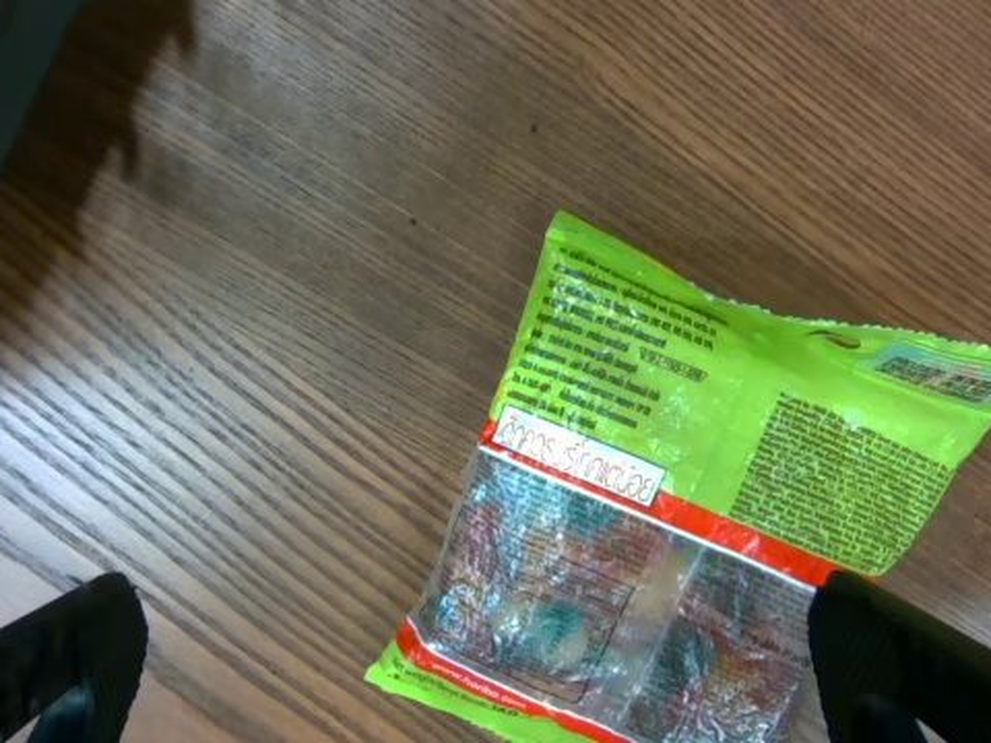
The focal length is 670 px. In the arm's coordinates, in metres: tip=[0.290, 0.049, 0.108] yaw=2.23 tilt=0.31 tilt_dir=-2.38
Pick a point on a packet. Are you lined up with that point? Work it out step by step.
Packet: pixel (723, 442)
Going straight down, the gripper lands at: (490, 436)
Gap right in the image ≈ 0.066 m
Gap up in the image ≈ 0.002 m
Image right, in the arm's axes = (cos(yaw), sin(yaw)) = (cos(2.23), sin(2.23)) = (-0.612, 0.790)
Image up, in the arm's axes = (-sin(yaw), cos(yaw)) = (-0.790, -0.612)
Move = gap right · image right + gap up · image up = 0.066 · (-0.612, 0.790) + 0.002 · (-0.790, -0.612) = (-0.042, 0.051) m
New position = tip + move = (0.290, 0.049) + (-0.042, 0.051) = (0.248, 0.100) m
Length of the move = √((-0.042)² + 0.051²) = 0.066 m
Lined up (within 0.02 m)? 0.066 ≥ 0.02, so no
